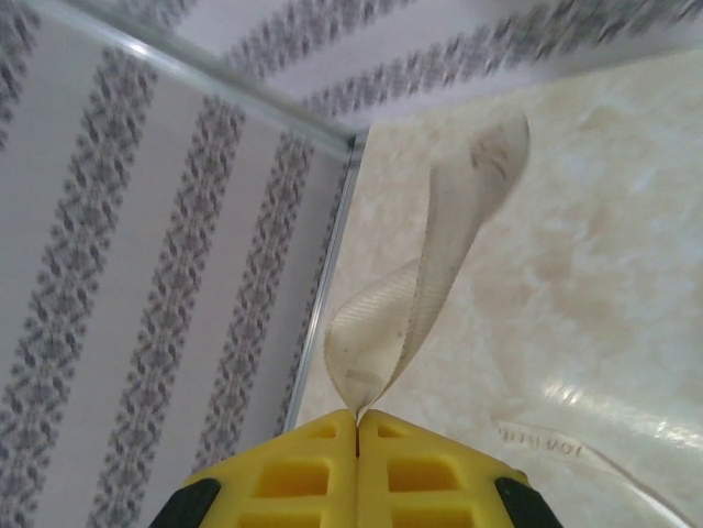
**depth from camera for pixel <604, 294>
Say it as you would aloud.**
thirty-seven centimetres

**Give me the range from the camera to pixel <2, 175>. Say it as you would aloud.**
fifty-one centimetres

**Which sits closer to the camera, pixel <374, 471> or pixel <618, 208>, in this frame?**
pixel <374, 471>

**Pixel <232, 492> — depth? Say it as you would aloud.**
six centimetres

